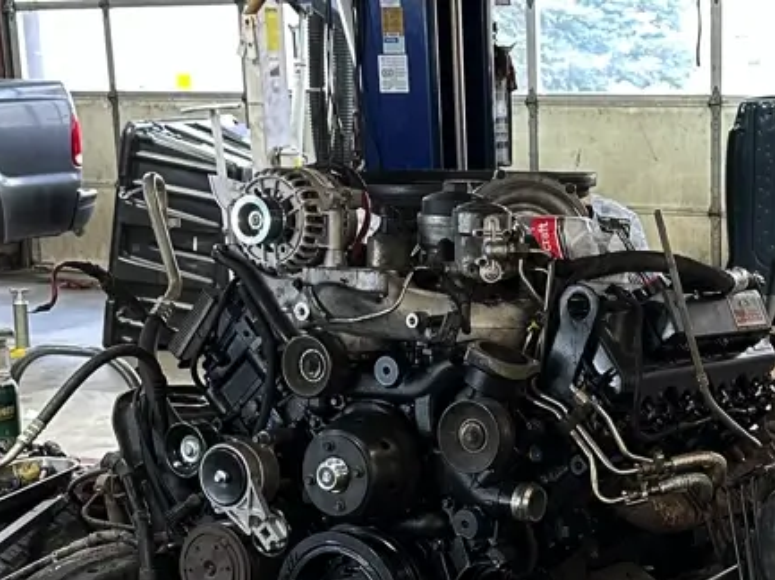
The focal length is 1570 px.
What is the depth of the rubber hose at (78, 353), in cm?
413.3
